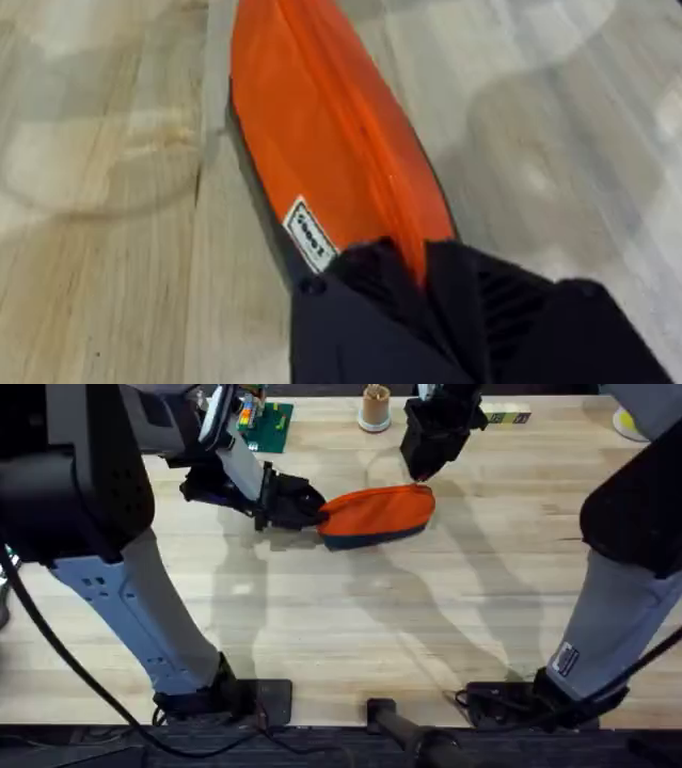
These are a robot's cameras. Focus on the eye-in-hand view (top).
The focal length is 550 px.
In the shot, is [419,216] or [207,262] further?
[207,262]

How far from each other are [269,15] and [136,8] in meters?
0.240

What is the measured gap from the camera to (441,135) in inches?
14.04

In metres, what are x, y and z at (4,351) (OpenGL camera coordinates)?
(-0.155, -0.073, -0.237)

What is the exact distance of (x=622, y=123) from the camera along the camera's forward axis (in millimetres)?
378

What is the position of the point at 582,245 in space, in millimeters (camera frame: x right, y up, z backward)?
(129, -29, -310)

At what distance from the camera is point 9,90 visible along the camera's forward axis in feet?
1.147

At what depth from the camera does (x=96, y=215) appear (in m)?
0.291

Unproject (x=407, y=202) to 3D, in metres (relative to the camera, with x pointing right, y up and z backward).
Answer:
(0.023, -0.004, -0.194)

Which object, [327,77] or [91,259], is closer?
[327,77]

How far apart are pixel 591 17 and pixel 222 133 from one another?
1.016ft

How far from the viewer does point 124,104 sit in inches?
13.78

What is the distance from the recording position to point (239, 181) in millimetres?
317

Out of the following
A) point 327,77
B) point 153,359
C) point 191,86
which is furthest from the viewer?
point 191,86

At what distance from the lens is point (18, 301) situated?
0.833ft

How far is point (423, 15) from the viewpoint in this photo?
0.443 metres

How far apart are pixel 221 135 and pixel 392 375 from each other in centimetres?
24.3

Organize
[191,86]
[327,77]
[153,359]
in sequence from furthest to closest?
[191,86] > [153,359] > [327,77]

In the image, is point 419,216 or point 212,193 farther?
point 212,193

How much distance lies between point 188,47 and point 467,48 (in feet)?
0.670

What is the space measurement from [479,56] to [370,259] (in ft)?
0.919

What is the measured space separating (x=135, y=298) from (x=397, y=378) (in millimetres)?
178

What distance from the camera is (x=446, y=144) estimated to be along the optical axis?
35.2cm
